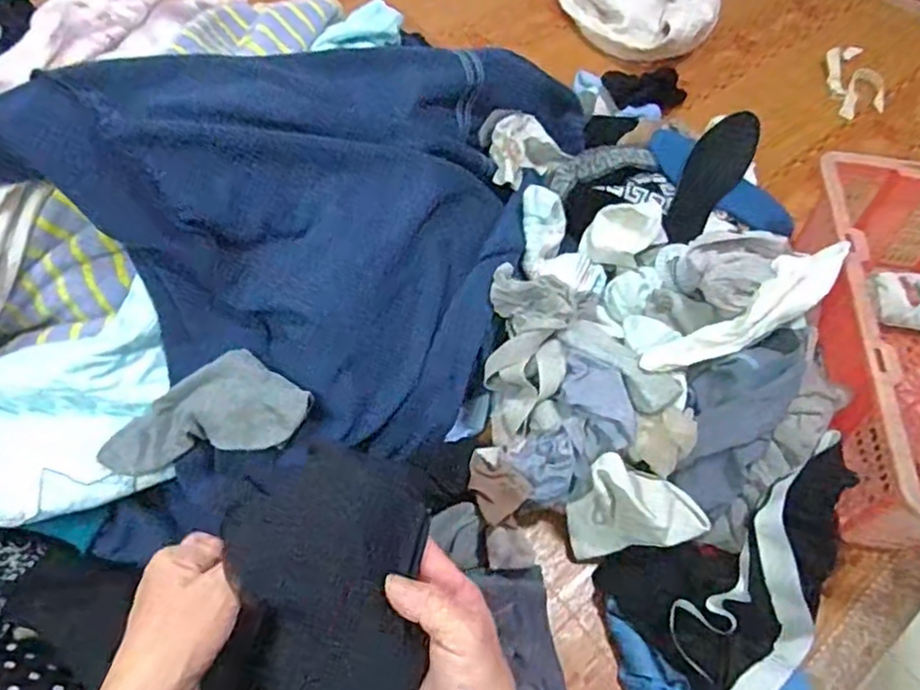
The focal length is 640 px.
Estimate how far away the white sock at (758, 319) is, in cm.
67.7
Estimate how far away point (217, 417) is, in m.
0.570
